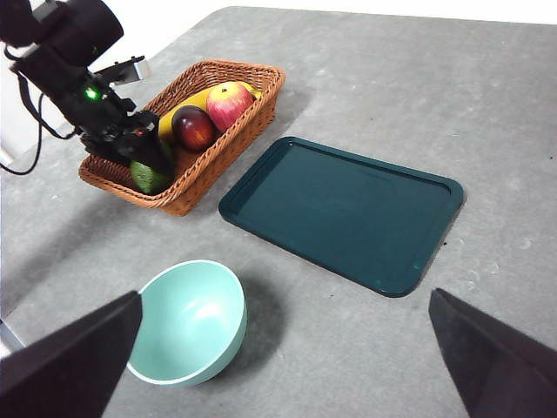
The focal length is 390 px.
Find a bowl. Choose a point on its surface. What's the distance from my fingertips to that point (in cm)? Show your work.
Where the fingertips would meet: at (288, 302), depth ~ 12.3 cm
Bowl: at (187, 322), depth ~ 41.0 cm
Forward = object depth - fingertip depth = 41.0 - 12.3 = 28.7 cm
Right of the fingertips ~ -10.3 cm
Down from the fingertips ~ 9.0 cm
Total distance = sqrt(forward**2 + right**2 + down**2) = sqrt(28.7**2 + (-10.3)**2 + 9.0**2) = 31.8 cm
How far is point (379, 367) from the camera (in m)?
0.34
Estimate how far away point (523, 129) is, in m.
0.48
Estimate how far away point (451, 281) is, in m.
0.38
